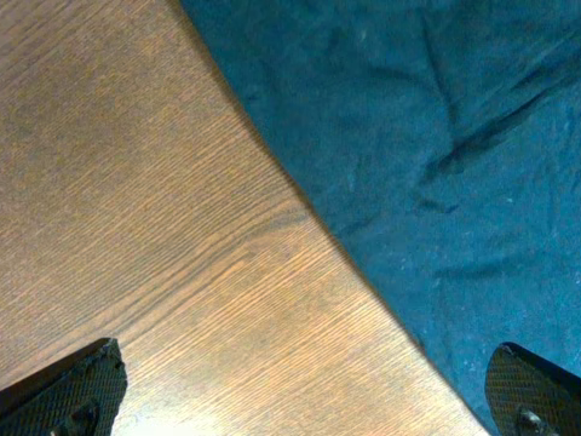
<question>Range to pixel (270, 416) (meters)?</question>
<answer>The camera is 0.290 m from pixel (270, 416).</answer>
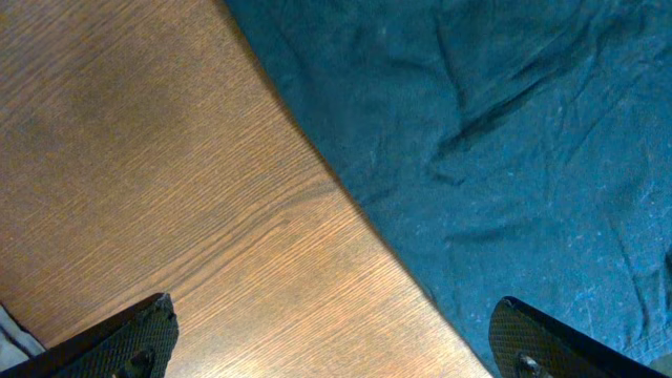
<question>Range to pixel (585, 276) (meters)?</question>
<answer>The camera is 0.271 m from pixel (585, 276).</answer>
